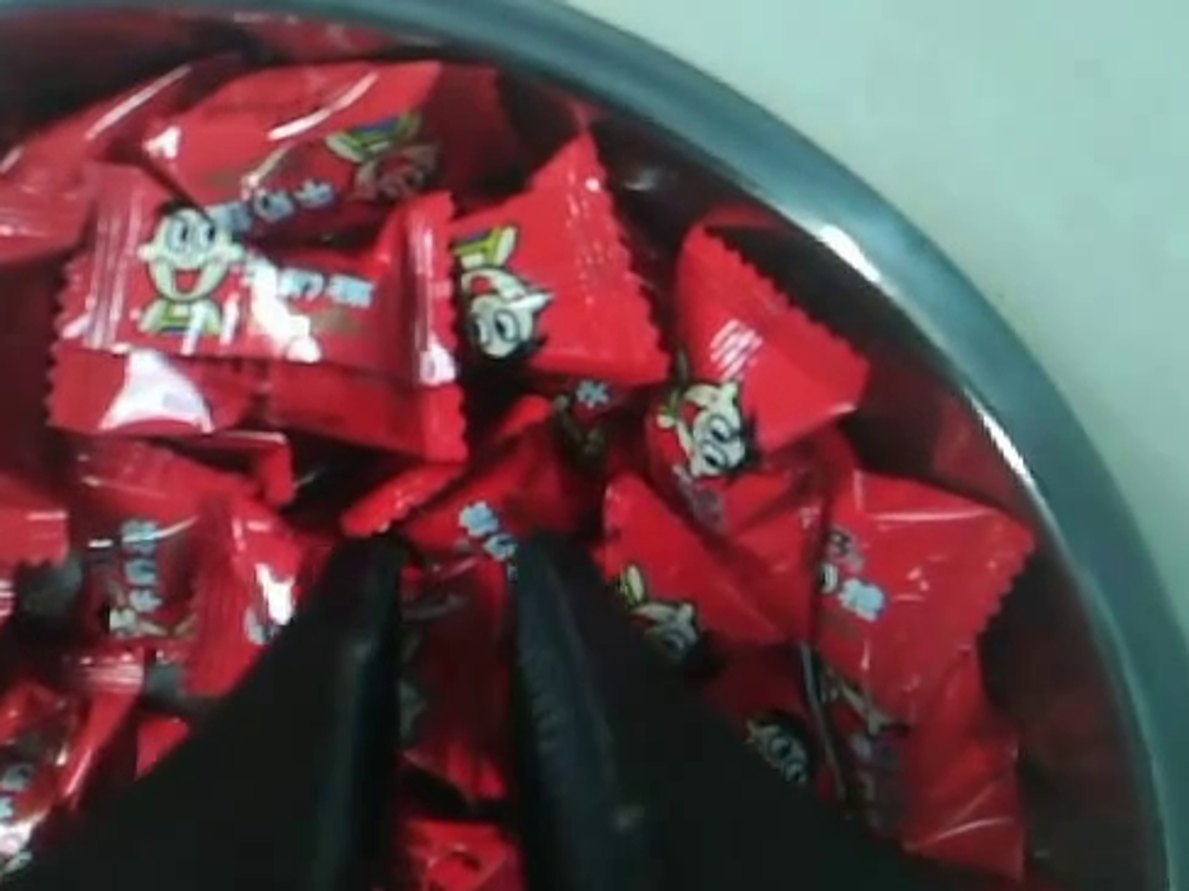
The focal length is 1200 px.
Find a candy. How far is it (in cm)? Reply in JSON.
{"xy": [552, 301], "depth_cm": 13.1}
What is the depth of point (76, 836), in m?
0.068
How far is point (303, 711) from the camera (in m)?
0.083
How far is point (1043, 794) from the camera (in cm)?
14.7
